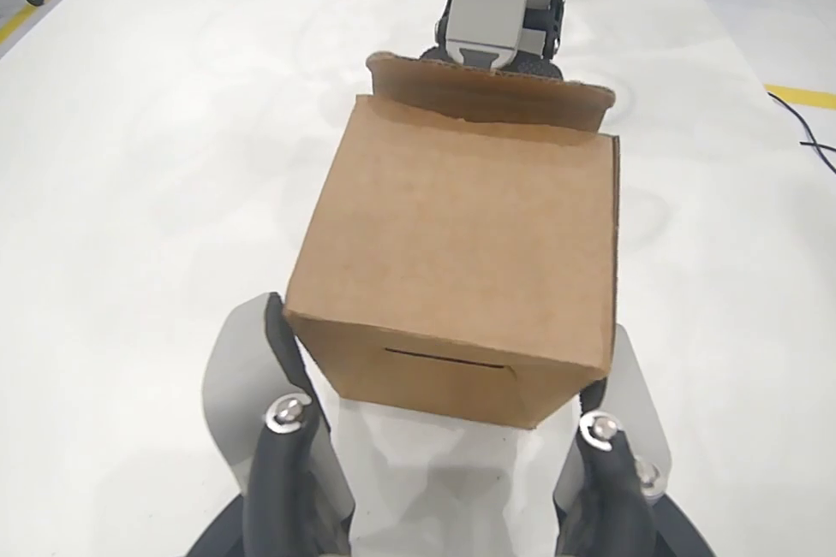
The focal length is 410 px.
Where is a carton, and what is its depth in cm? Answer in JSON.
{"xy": [459, 269], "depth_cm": 10.1}
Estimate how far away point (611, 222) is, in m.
0.111
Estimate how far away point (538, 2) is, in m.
0.153
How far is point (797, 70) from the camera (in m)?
1.449
